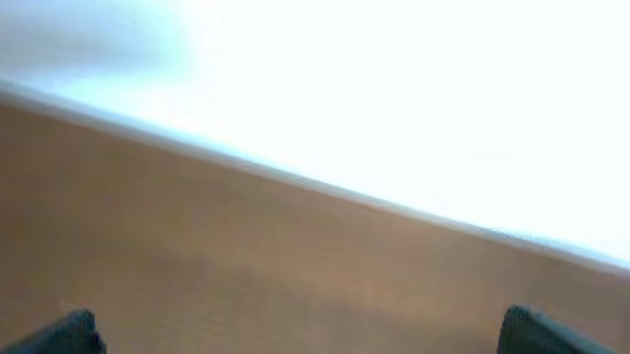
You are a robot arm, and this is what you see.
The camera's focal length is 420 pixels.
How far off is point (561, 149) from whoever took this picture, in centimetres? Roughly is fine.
42 centimetres
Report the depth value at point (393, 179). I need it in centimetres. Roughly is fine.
54 centimetres
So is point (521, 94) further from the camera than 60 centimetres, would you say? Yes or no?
no
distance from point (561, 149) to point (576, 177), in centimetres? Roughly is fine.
5 centimetres
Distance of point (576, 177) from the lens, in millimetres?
456 millimetres
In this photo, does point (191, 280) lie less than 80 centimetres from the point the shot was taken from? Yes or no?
yes
